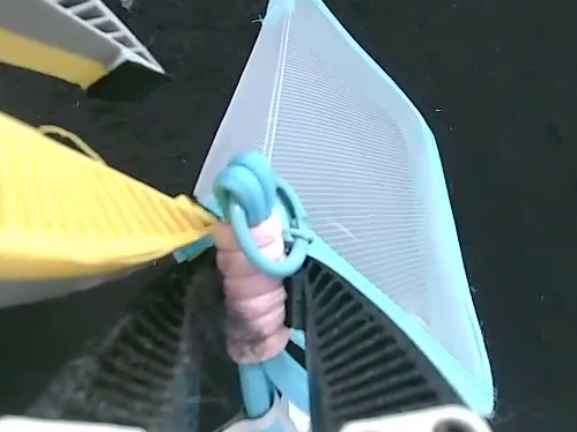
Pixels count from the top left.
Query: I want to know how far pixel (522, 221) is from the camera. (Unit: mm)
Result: 351 mm.
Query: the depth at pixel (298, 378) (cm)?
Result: Estimated at 12.4 cm.
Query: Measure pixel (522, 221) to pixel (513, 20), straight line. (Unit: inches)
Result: Roughly 5.9 in.
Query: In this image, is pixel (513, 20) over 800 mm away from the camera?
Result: no
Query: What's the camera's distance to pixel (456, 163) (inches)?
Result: Around 13.6 in.
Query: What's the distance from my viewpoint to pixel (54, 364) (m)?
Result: 0.265 m from the camera.
